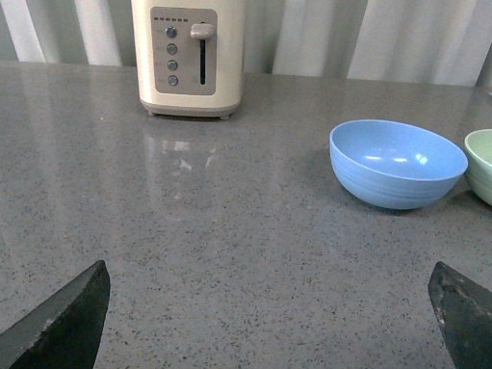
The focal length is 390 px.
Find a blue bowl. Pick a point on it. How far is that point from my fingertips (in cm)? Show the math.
Where the fingertips would meet: at (263, 275), depth: about 10.2 cm
Blue bowl: at (396, 165), depth: about 43.7 cm
Ahead = object depth - fingertip depth = 43.7 - 10.2 = 33.5 cm
Right of the fingertips: about 18.1 cm
Down from the fingertips: about -5.5 cm
Straight-line distance = sqrt(ahead^2 + right^2 + down^2) = sqrt(33.5^2 + 18.1^2 + (-5.5)^2) = 38.5 cm
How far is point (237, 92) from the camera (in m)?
0.551
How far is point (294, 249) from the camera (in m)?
0.335
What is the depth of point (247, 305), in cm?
27.9
